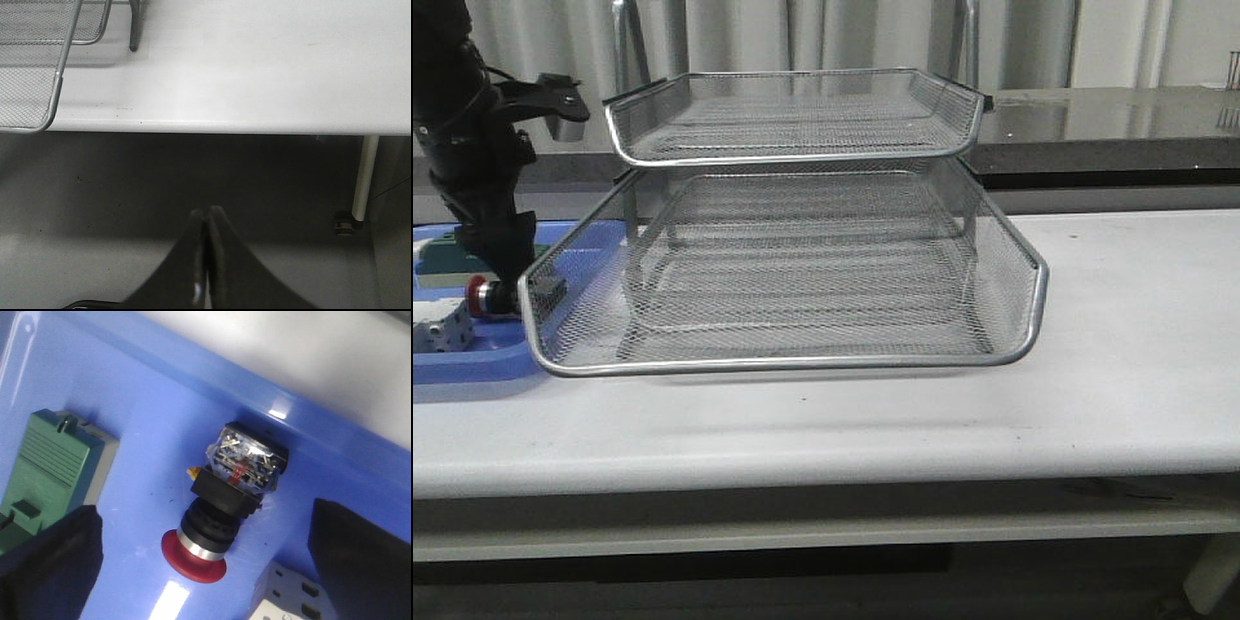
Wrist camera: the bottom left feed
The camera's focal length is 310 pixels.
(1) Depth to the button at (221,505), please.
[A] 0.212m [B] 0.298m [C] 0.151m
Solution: [C]
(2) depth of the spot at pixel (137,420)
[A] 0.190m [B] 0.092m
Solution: [A]
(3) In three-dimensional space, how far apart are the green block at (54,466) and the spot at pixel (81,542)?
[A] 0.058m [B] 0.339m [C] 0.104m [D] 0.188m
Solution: [C]
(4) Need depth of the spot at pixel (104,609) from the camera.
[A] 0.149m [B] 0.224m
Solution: [B]
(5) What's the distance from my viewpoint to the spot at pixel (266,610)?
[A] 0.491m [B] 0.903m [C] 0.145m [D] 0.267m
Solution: [C]
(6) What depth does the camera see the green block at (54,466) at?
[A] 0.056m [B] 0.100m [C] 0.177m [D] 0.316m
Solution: [C]
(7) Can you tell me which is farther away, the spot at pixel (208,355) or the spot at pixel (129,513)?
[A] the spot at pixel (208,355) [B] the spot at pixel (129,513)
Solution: [B]
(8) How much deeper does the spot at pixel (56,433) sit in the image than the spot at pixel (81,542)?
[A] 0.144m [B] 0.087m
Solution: [B]
